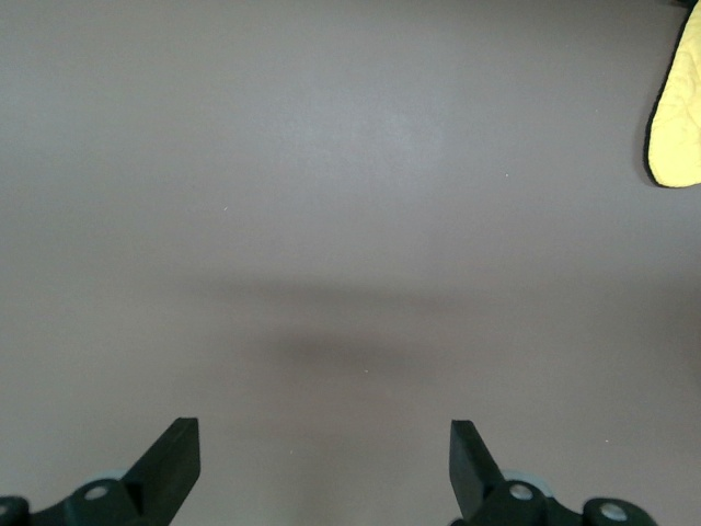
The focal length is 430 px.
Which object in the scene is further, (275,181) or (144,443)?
(144,443)

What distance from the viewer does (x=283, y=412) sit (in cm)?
60.4

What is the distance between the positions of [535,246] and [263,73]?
1.369ft

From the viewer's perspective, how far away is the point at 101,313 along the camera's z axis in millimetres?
584

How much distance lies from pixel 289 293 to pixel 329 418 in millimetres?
190

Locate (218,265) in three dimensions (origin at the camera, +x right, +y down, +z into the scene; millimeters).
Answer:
(-182, -3, 571)

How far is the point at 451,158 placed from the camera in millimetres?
547

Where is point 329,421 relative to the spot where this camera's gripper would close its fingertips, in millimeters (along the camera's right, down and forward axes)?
(-25, 157, 441)

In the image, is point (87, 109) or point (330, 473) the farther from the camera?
point (330, 473)

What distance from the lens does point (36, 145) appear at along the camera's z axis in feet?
1.799

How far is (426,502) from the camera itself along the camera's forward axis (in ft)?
2.053

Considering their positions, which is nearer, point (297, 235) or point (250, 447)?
point (297, 235)

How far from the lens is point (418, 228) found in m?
0.561

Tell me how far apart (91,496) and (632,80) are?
66.5 cm

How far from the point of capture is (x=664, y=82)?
530 mm

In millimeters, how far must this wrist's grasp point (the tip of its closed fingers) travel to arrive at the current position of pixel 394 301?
418

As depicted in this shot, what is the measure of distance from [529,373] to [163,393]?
0.519 m

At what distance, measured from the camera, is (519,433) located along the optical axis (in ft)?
1.994

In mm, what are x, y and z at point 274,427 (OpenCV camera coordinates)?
(-114, 230, 608)

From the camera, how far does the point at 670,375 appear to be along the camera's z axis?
1.945 ft

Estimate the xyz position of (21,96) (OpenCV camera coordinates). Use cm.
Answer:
(-42.5, -21.8, 53.9)

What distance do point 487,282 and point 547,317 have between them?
0.098 meters

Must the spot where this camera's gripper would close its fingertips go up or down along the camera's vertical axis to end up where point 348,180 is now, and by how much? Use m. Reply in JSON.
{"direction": "up", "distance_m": 0.176}

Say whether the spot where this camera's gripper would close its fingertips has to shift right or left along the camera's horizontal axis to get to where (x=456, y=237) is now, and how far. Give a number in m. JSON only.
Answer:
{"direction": "right", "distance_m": 0.146}

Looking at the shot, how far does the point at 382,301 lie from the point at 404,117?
0.241 metres
